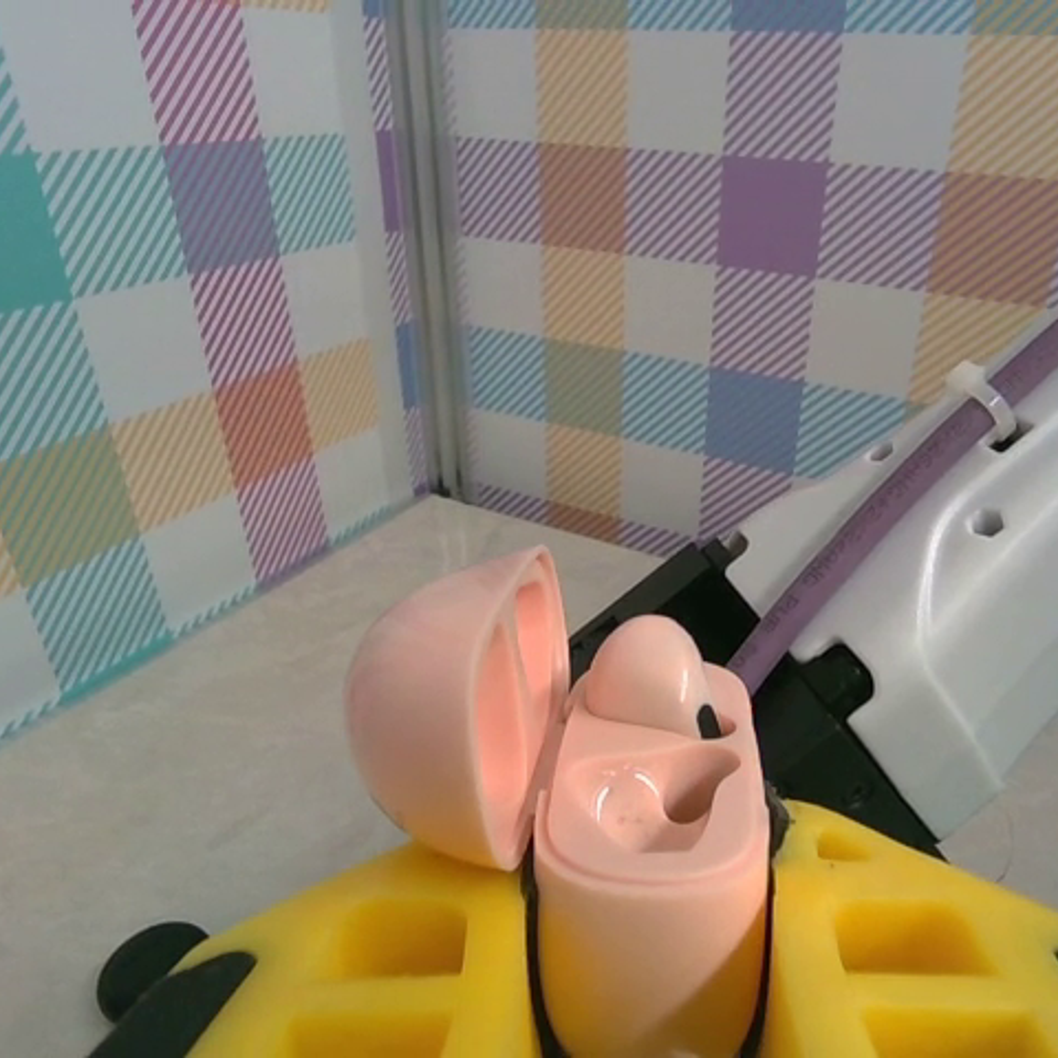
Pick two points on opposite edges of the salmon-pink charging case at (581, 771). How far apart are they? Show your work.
True size: about 4.4 cm
Edges: (436, 583), (756, 999)
Size in the image = sqrt((756 - 436)^2 + (999 - 583)^2) = 525 px
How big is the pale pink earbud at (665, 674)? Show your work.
True size: about 1.3 cm
Edges: (592, 659), (709, 683)
Size in the image = sqrt((709 - 592)^2 + (683 - 659)^2) = 119 px
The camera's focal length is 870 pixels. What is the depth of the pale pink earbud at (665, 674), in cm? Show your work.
Distance = focal length * true size / size in the image = 870 * 1.3 / 119 = 9.5 cm
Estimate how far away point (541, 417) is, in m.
0.89
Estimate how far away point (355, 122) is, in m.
0.75
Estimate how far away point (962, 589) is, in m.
0.15
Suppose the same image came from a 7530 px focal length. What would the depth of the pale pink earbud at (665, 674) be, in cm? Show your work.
Distance = focal length * true size / size in the image = 7530 * 1.3 / 119 = 82.3 cm
